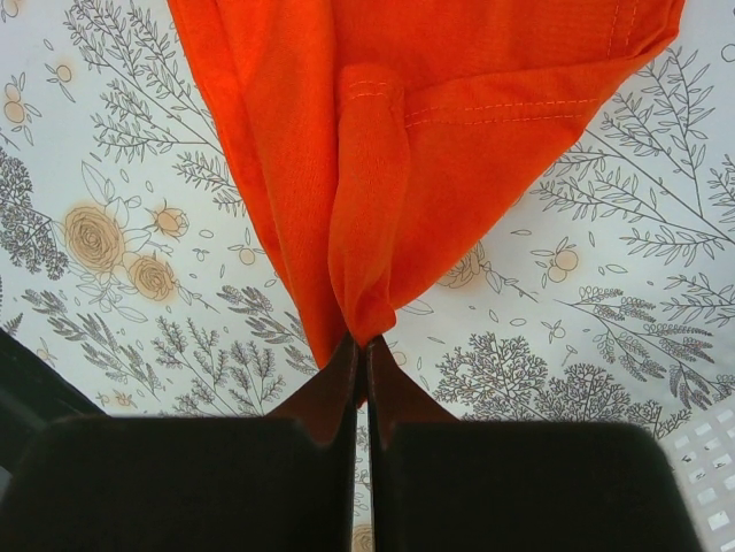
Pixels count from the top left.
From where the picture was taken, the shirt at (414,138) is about 7 inches away.
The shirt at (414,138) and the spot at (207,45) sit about 4 inches from each other.
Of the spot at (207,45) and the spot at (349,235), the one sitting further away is the spot at (207,45).
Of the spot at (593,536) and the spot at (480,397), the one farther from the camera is the spot at (480,397).
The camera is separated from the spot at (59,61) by 9 inches.
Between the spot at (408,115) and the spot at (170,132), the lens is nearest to the spot at (408,115).
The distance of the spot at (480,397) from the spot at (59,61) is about 11 inches.
